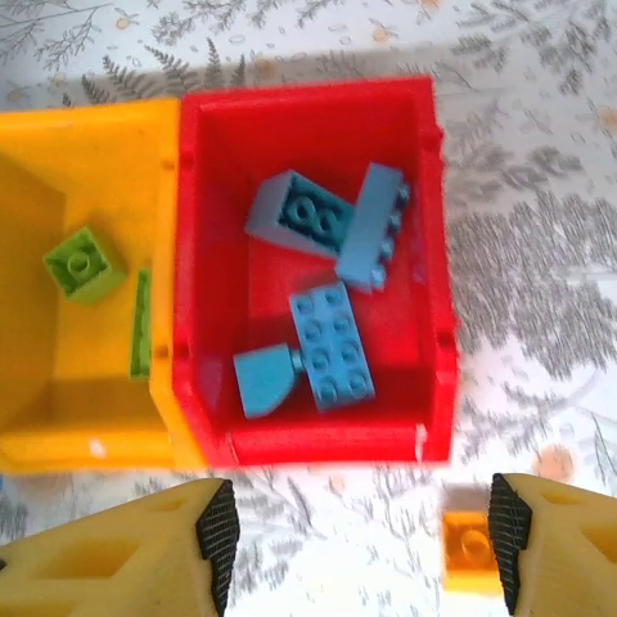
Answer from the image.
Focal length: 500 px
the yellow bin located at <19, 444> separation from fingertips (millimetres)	234
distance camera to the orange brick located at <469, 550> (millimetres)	239
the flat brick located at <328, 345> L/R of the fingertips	left
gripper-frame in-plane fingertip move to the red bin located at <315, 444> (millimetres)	left 20; down 89
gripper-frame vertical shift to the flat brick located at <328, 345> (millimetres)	down 59
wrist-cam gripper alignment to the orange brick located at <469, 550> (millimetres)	right 54; down 135
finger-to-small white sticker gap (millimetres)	208
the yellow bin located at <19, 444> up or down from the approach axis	down
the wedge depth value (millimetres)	254
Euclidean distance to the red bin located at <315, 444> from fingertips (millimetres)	151
